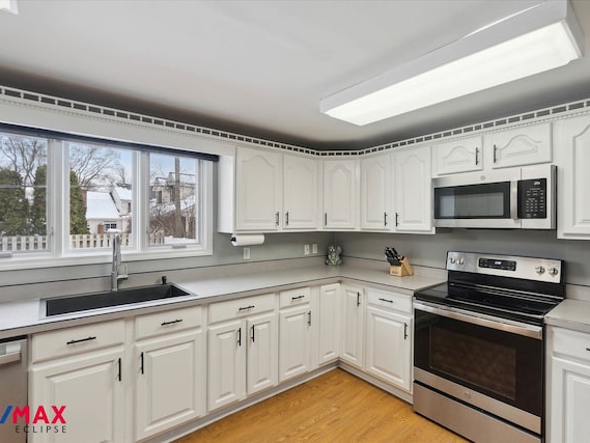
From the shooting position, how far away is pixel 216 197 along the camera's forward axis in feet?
9.19

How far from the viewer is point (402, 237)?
3119 mm

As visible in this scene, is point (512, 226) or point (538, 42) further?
point (512, 226)

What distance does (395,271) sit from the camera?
2920 mm

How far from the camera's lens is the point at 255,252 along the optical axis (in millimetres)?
3052

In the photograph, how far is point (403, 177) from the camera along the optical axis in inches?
109

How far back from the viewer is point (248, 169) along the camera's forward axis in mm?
2671

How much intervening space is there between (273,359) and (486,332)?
1.50 metres

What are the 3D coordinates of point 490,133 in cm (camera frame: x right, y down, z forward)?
(139, -63, 225)

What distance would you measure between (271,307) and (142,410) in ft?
3.42

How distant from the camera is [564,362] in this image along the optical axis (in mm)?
1733

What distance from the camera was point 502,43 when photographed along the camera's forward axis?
1.21m

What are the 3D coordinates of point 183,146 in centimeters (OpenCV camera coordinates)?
(-85, -56, 233)

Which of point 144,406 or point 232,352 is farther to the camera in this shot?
point 232,352

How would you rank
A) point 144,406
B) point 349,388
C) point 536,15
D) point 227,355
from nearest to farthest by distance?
1. point 536,15
2. point 144,406
3. point 227,355
4. point 349,388

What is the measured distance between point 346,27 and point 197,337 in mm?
1950

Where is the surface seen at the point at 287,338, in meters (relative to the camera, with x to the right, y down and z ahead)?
(-0.06, 0.96, 2.54)

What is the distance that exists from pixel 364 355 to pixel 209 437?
1371 millimetres

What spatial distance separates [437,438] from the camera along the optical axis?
6.80 ft

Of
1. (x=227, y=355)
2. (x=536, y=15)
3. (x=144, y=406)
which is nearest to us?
(x=536, y=15)

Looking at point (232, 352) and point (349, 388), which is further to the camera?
point (349, 388)

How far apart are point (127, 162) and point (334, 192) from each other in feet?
6.26

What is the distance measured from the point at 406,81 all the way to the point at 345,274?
1854 millimetres
